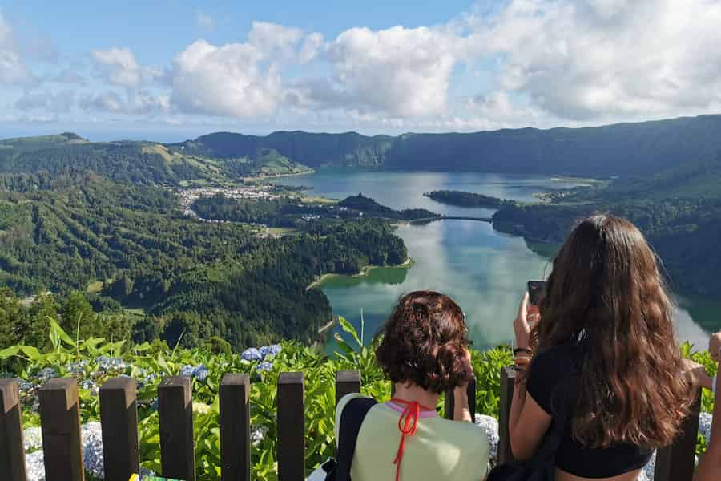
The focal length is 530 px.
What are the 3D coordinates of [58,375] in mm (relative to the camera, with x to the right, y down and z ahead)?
(-1256, 561, 2199)

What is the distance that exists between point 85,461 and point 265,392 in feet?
1.82

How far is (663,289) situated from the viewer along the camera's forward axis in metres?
1.32

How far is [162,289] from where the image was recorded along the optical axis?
71.2 metres

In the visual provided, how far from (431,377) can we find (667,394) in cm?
57

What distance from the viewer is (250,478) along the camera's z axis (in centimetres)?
154

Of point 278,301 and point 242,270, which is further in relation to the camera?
point 242,270

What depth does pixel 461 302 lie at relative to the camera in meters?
48.4

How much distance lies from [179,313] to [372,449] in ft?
177

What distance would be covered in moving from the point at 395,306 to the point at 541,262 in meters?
68.6

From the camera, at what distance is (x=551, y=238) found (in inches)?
3130

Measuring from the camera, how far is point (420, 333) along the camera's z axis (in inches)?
49.4

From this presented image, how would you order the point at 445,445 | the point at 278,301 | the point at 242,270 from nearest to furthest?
the point at 445,445, the point at 278,301, the point at 242,270

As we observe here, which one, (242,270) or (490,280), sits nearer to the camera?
(490,280)

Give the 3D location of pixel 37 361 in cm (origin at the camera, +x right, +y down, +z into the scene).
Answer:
(-141, 53, 231)

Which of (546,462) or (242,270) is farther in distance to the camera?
(242,270)

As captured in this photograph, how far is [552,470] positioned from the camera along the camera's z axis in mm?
1229

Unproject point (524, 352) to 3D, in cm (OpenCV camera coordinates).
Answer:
(44, 30, 143)

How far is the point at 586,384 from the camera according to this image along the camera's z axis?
1184 mm

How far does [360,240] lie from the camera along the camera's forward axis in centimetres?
7938

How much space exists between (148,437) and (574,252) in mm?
1385

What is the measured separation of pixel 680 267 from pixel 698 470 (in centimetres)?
7225

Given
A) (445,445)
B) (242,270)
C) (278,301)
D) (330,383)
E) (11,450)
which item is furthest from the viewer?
(242,270)
